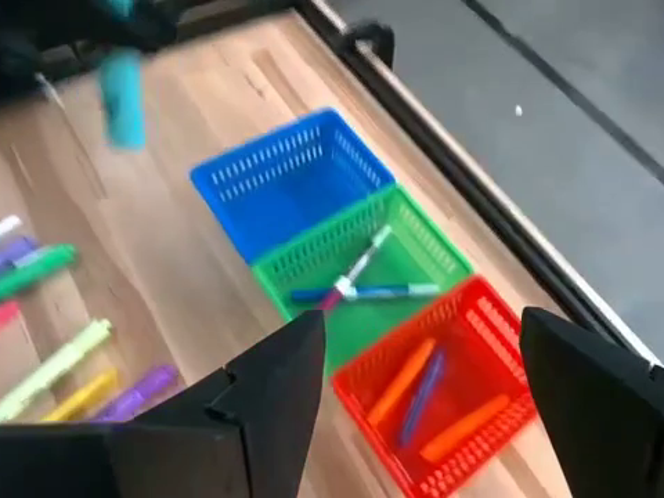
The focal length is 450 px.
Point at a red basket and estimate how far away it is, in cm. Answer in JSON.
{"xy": [471, 323], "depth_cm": 40.7}
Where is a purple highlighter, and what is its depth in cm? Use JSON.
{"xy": [161, 378], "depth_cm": 35.4}
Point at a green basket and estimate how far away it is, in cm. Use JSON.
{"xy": [419, 257], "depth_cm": 42.8}
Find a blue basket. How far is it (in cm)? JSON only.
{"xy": [274, 186], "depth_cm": 45.9}
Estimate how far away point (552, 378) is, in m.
0.089
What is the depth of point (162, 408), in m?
0.062
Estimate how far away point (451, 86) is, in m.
1.801
